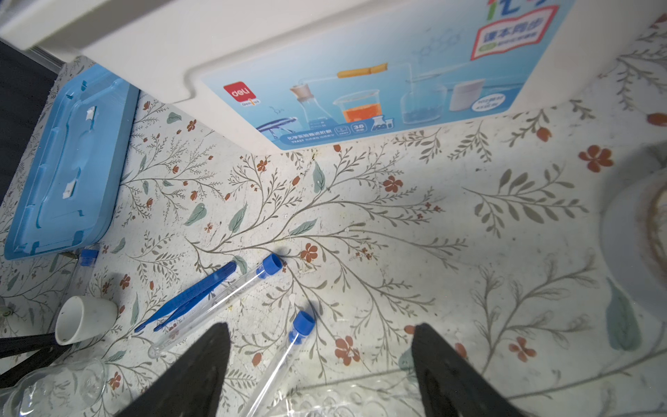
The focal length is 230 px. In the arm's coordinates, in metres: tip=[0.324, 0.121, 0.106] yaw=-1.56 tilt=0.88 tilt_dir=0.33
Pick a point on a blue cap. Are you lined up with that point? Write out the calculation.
Blue cap: at (272, 264)
Where the gripper would land if it went straight down: (362, 316)
Gap right in the picture ≈ -0.074 m
Gap up in the picture ≈ 0.038 m
Picture right, in the arm's axes = (cos(yaw), sin(yaw)) = (cos(-1.56), sin(-1.56)) = (0.011, -1.000)
Picture up, in the arm's axes = (-sin(yaw), cos(yaw)) = (1.000, 0.011)
Move = gap right × picture right + gap up × picture up = -0.074 × (0.011, -1.000) + 0.038 × (1.000, 0.011) = (0.037, 0.074) m
Goal = tip + move = (0.324, 0.121) + (0.037, 0.074) = (0.361, 0.195) m
Distance to move = √(0.037² + 0.074²) = 0.083 m
Lined up (within 0.02 m)? 0.083 ≥ 0.02, so no
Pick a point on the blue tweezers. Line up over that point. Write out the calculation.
Blue tweezers: at (186, 300)
Where the gripper would land if it went straight down: (362, 316)
Gap right in the picture ≈ -0.166 m
Gap up in the picture ≈ 0.010 m
Picture right, in the arm's axes = (cos(yaw), sin(yaw)) = (cos(-1.56), sin(-1.56)) = (0.011, -1.000)
Picture up, in the arm's axes = (-sin(yaw), cos(yaw)) = (1.000, 0.011)
Move = gap right × picture right + gap up × picture up = -0.166 × (0.011, -1.000) + 0.010 × (1.000, 0.011) = (0.008, 0.166) m
Goal = tip + move = (0.324, 0.121) + (0.008, 0.166) = (0.332, 0.287) m
Distance to move = √(0.008² + 0.166²) = 0.166 m
Already lined up (within 0.02 m)? 0.166 ≥ 0.02, so no
